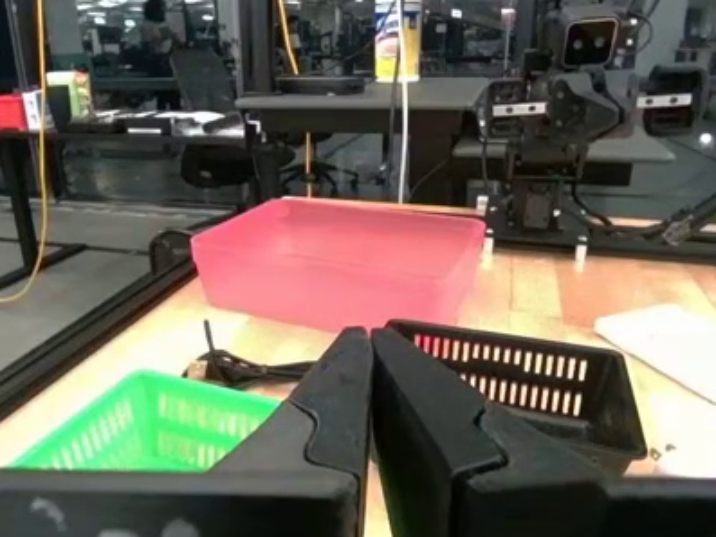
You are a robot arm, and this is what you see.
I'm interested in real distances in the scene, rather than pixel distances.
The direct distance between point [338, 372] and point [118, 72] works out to 401.8 cm.
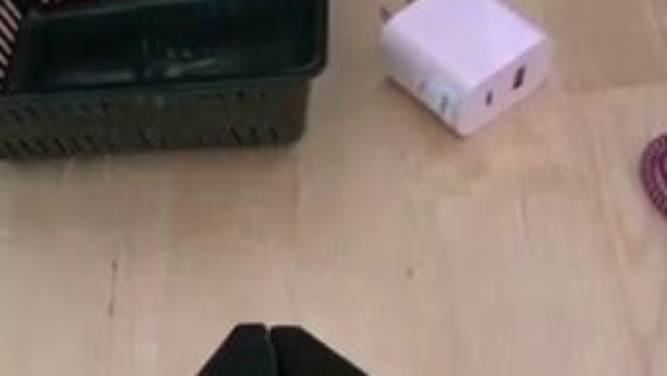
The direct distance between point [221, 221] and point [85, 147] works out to 6.1 cm.
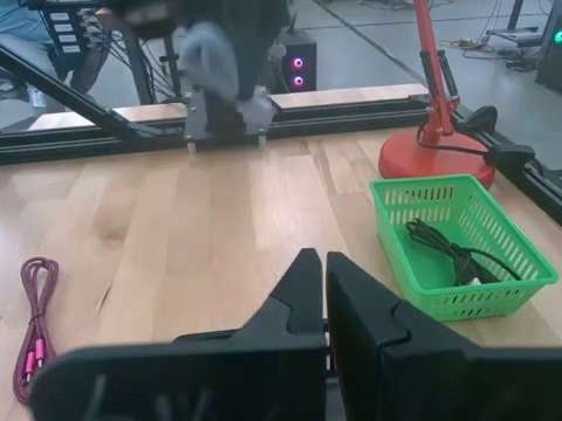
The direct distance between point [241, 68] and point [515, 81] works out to 363.7 cm.
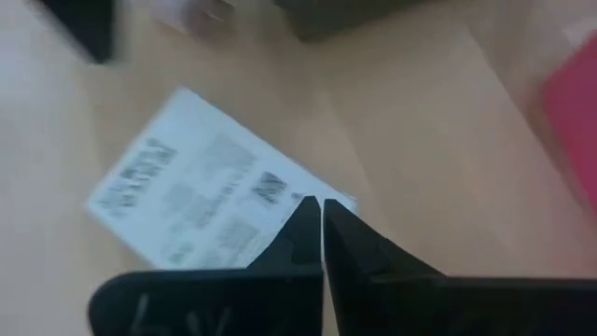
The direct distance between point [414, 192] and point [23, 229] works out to 22.2 cm.
